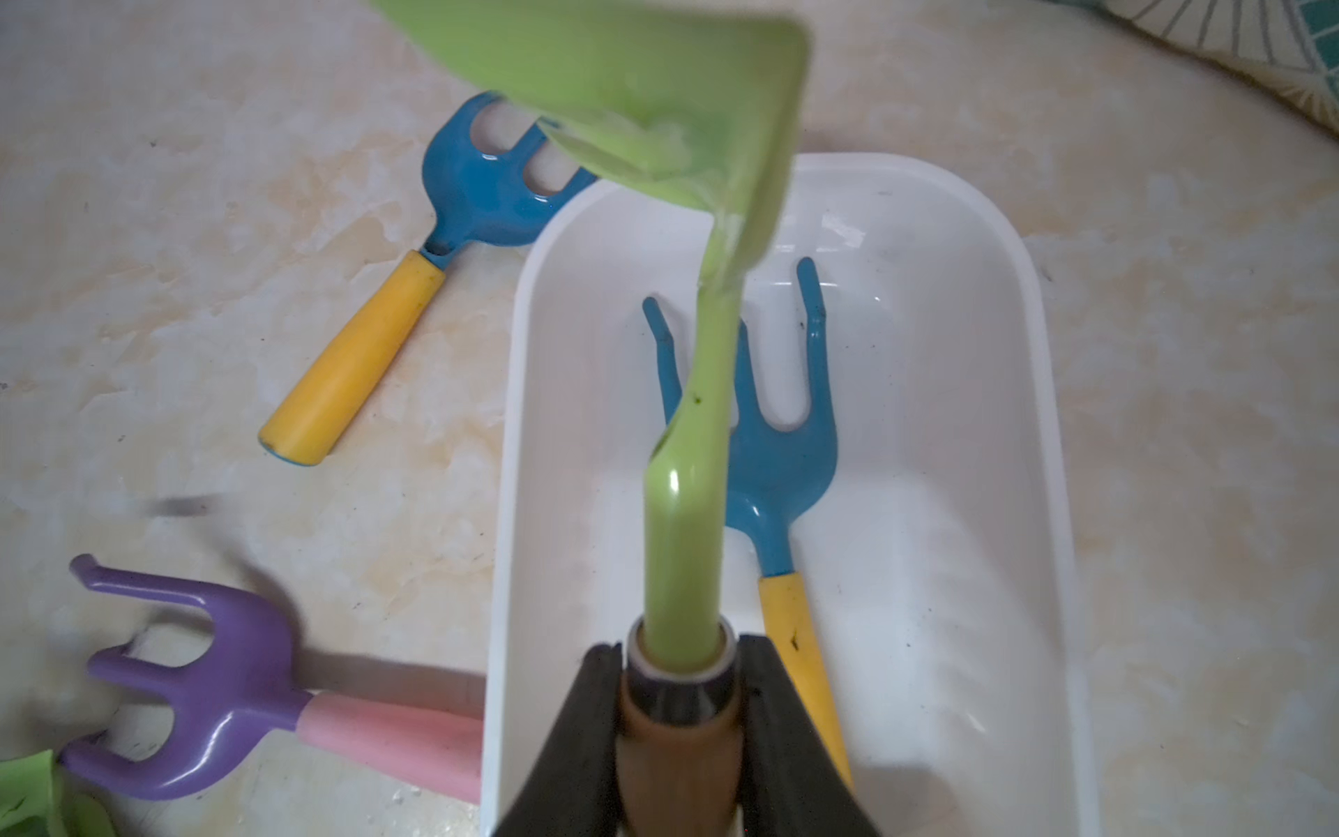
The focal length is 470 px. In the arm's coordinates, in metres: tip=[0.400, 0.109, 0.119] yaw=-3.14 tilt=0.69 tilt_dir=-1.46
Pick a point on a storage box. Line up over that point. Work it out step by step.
Storage box: at (963, 550)
Where the gripper would land: (675, 679)
Offset right in the image ~ 0.102 m
Offset up in the image ~ 0.022 m
Image right, in the arm's axes = (cos(yaw), sin(yaw)) = (cos(-3.14), sin(-3.14)) = (-1.000, -0.002)
Image up, in the arm's axes = (-sin(yaw), cos(yaw)) = (0.002, -1.000)
Move = offset right * image right + offset up * image up = 0.102 * (-1.000, -0.002) + 0.022 * (0.002, -1.000) = (-0.102, -0.022) m
New position = tip + move = (0.400, 0.109) + (-0.102, -0.022) = (0.298, 0.087) m
Distance to move = sqrt((-0.102)**2 + (-0.022)**2) = 0.104 m
Lined up to begin with (within 0.02 m)? 0.104 >= 0.02, so no
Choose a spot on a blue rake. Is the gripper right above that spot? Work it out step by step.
Blue rake: at (779, 463)
Where the gripper would land: (675, 679)
Offset right in the image ~ 0.035 m
Offset up in the image ~ 0.053 m
Image right, in the arm's axes = (cos(yaw), sin(yaw)) = (cos(-3.14), sin(-3.14)) = (-1.000, -0.002)
Image up, in the arm's axes = (-sin(yaw), cos(yaw)) = (0.002, -1.000)
Move = offset right * image right + offset up * image up = 0.035 * (-1.000, -0.002) + 0.053 * (0.002, -1.000) = (-0.035, -0.053) m
New position = tip + move = (0.400, 0.109) + (-0.035, -0.053) = (0.365, 0.056) m
Distance to move = sqrt((-0.035)**2 + (-0.053)**2) = 0.064 m
Lined up (within 0.02 m)? 0.064 >= 0.02, so no
